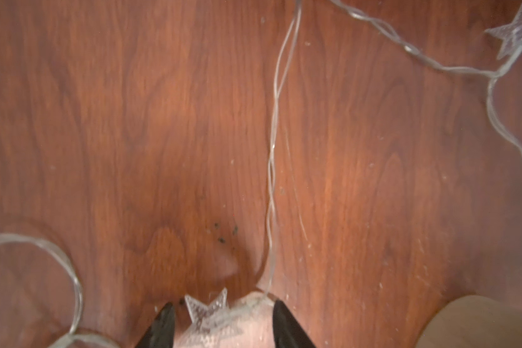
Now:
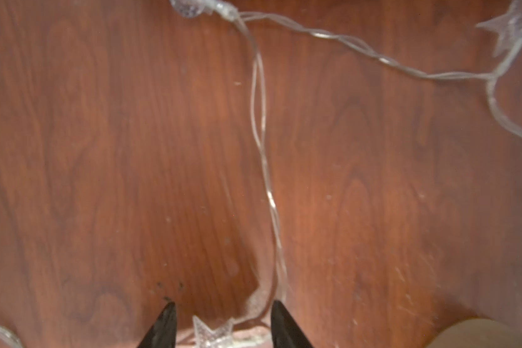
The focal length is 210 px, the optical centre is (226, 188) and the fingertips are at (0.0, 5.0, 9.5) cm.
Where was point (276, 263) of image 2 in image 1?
[322, 220]
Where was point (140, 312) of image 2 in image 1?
[195, 250]
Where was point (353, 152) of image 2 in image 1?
[395, 127]
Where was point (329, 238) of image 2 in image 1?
[368, 204]
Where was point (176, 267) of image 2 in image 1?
[234, 210]
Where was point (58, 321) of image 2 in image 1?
[114, 249]
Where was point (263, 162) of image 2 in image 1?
[321, 122]
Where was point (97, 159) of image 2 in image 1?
[174, 89]
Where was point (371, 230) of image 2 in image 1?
[402, 202]
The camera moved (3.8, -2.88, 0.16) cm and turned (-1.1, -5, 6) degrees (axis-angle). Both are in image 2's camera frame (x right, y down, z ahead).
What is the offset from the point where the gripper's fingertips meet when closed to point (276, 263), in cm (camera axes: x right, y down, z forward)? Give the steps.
Same point in image 1: (322, 220)
Lens distortion: small
Corrected for the turn = (322, 220) rotated by (1.1, 5, -6) degrees = (348, 206)
Disparity in x = 348 - 276 = 72 px
Pixels from centre = 348 - 226 = 122 px
Depth = (focal length × move right - pixels from centre × move ahead) / disparity = (210 × 3.8 - 122 × 0.16) / 72 = (798 - 19.52) / 72 = 778.48 / 72 = 10.8 cm
Right of the camera ≈ 2.6 cm
Down from the camera ≈ 3.6 cm
Offset = (right, down, depth) - fingertips = (2.6, 3.6, 10.8) - (0.0, 5.0, 9.5) = (2.6, -1.4, 1.3) cm
If I closed now, would that point be between the fingertips? no
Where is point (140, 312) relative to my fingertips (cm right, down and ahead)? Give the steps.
Same point in image 1: (195, 250)
Lens distortion: small
Corrected for the turn = (195, 250) rotated by (1.1, 5, -6) degrees = (220, 247)
Disparity in x = 220 - 140 = 80 px
Pixels from centre = 220 - 226 = -6 px
Depth = (focal length × move right - pixels from centre × move ahead) / disparity = (210 × 3.8 - (-6) × 0.16) / 80 = (798 - (-0.96)) / 80 = 798.96 / 80 = 10.0 cm
Right of the camera ≈ -4.1 cm
Down from the camera ≈ 5.5 cm
Offset = (right, down, depth) - fingertips = (-4.1, 5.5, 10.0) - (0.0, 5.0, 9.5) = (-4.1, 0.5, 0.5) cm
If I closed now, would that point be between the fingertips? maybe
